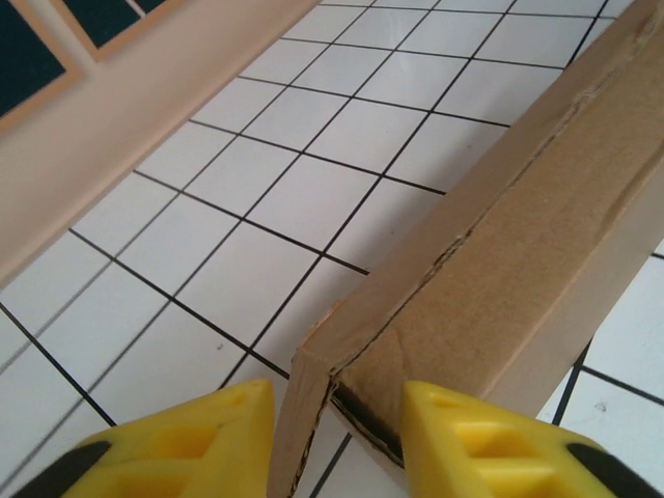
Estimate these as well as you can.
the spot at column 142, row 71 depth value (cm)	50.7
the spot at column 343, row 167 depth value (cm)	40.9
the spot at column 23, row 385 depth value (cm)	34.9
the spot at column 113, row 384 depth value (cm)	32.7
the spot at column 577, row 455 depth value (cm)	6.1
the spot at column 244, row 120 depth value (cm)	50.5
